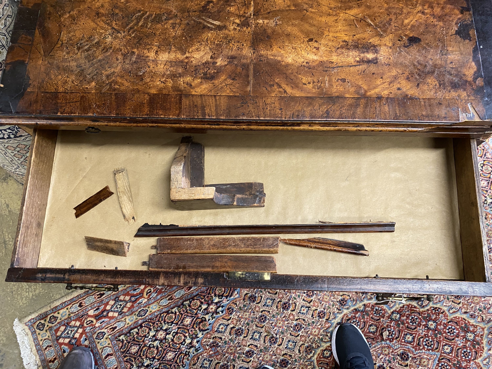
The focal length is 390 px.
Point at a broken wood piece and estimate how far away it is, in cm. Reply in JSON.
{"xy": [261, 230], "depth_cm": 76.3}
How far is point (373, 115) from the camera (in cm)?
66.2
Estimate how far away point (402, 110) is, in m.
0.664
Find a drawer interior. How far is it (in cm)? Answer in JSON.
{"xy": [289, 199], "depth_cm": 78.8}
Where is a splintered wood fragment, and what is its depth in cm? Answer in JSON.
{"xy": [211, 262], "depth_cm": 73.2}
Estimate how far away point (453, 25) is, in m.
0.696
